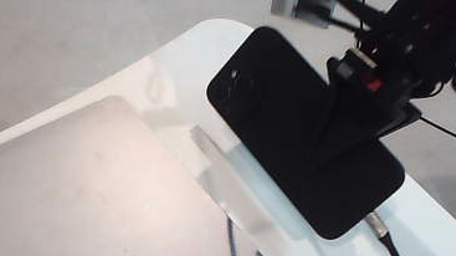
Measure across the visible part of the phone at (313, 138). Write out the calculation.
True size ≈ 16.3 cm
Edges: (237, 49), (373, 209)
Size in the image = √((373 - 237)² + (209 - 49)²) = 210 px
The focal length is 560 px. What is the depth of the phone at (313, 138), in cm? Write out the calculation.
Depth = focal length × true size / size in the image = 560 × 16.3 / 210 = 43.5 cm
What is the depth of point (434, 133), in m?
1.561
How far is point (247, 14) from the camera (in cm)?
170.3
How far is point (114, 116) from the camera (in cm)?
44.6
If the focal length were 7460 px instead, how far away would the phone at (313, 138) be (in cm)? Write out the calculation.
Depth = focal length × true size / size in the image = 7460 × 16.3 / 210 = 579.0 cm
